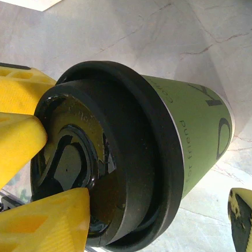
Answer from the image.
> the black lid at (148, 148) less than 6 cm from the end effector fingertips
yes
